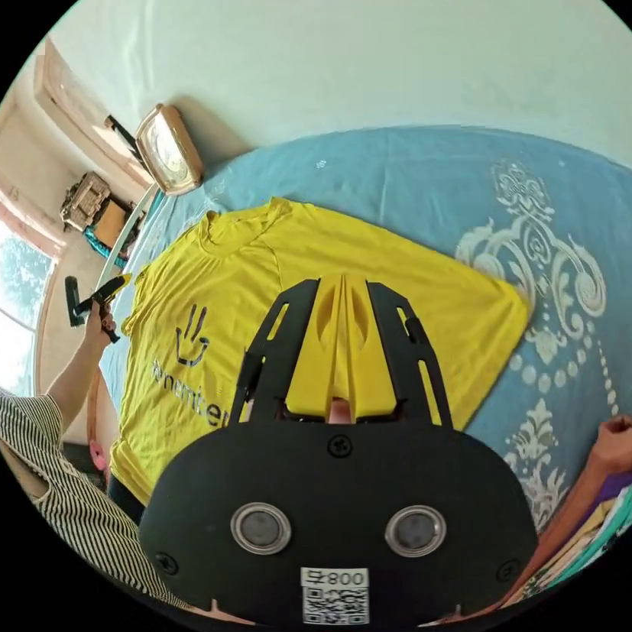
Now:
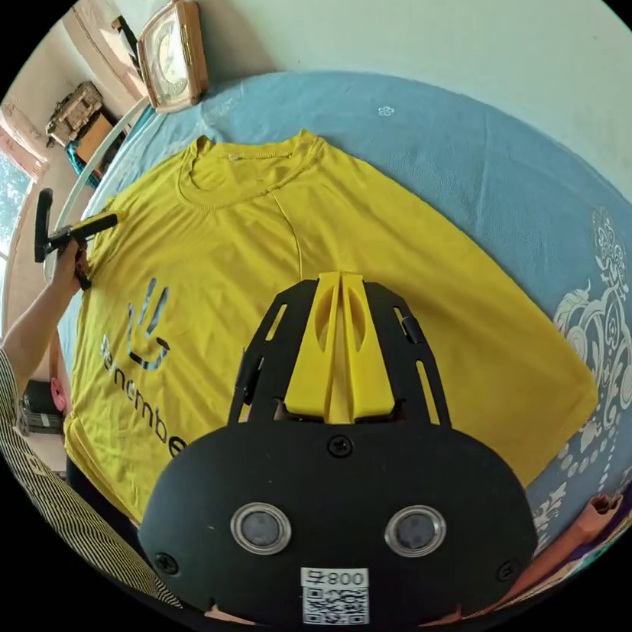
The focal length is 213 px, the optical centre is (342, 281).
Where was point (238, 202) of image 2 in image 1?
[242, 247]
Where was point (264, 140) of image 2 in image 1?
[253, 205]
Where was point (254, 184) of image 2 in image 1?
[250, 233]
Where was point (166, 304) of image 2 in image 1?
[205, 317]
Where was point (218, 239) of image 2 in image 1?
[233, 269]
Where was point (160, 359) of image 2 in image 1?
[202, 354]
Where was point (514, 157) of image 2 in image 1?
[411, 158]
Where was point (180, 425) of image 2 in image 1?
[216, 393]
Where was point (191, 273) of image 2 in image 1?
[220, 293]
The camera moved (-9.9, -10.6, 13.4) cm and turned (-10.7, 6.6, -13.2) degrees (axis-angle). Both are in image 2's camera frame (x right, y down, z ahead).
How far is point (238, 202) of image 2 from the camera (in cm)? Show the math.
In image 1: (242, 247)
Lens distortion: too large to triangulate
Estimated depth ~ 27.3 cm
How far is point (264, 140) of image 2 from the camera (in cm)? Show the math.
In image 1: (253, 205)
Lens distortion: too large to triangulate
Estimated depth ~ 31.5 cm
